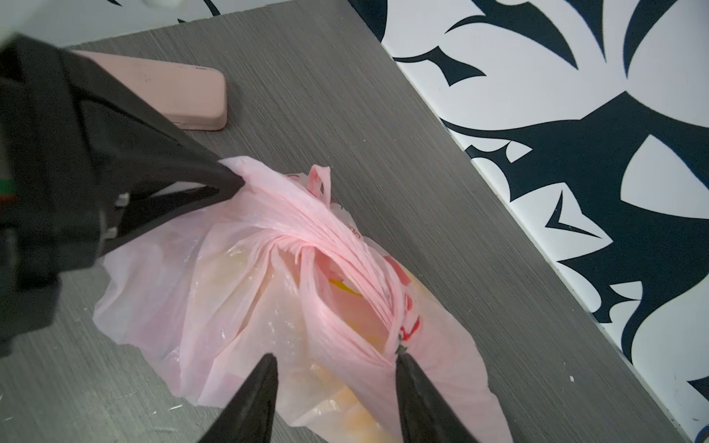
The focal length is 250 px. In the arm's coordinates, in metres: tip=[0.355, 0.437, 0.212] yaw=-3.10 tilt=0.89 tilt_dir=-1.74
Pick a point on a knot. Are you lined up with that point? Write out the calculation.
Knot: pixel (294, 246)
Going straight down, the gripper lands at: (290, 346)
Offset right in the image ~ -0.017 m
Offset up in the image ~ 0.055 m
Image right, in the arm's axes = (cos(yaw), sin(yaw)) = (cos(-3.10), sin(-3.10)) = (-0.999, -0.042)
Image up, in the arm's axes = (-sin(yaw), cos(yaw)) = (0.042, -0.999)
Move = offset right * image right + offset up * image up = -0.017 * (-0.999, -0.042) + 0.055 * (0.042, -0.999) = (0.019, -0.054) m
Target = tip + move = (0.355, 0.437) + (0.019, -0.054) = (0.374, 0.383) m
Distance to move = sqrt(0.019**2 + (-0.054)**2) = 0.057 m
Lined up (within 0.02 m)? 0.057 >= 0.02, so no
